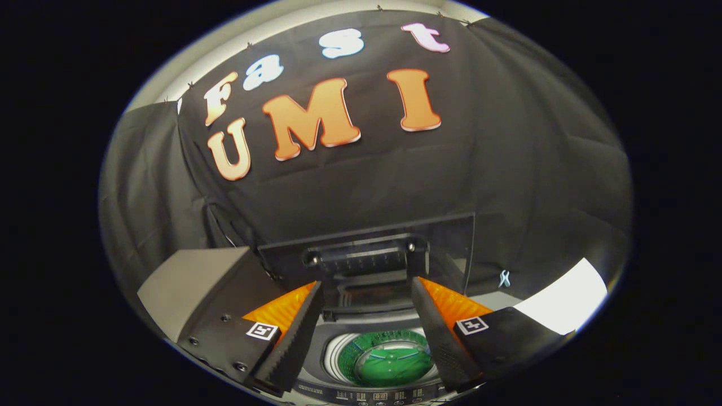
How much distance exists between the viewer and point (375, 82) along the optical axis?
57.3 cm

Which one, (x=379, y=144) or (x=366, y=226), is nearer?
(x=379, y=144)

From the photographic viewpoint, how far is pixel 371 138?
0.681m

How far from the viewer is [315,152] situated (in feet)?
2.395

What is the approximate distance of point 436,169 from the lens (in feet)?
2.321

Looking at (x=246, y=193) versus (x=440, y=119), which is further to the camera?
(x=246, y=193)

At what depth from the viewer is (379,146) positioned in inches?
27.25

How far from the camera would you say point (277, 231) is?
0.972m

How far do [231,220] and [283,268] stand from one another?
103.3 centimetres

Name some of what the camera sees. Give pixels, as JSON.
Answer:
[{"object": "washing machine", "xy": [389, 361]}]

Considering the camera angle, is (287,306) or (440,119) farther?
(440,119)

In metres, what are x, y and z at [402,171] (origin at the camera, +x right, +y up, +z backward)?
(0.148, 0.185, -0.726)

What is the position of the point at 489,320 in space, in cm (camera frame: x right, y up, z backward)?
(6.4, -6.5, -6.2)

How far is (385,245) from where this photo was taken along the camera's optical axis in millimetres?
273

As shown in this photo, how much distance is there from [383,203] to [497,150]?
0.600 m

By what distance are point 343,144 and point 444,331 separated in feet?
2.466

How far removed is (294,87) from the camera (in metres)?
0.597

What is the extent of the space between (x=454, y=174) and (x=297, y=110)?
74.2 centimetres
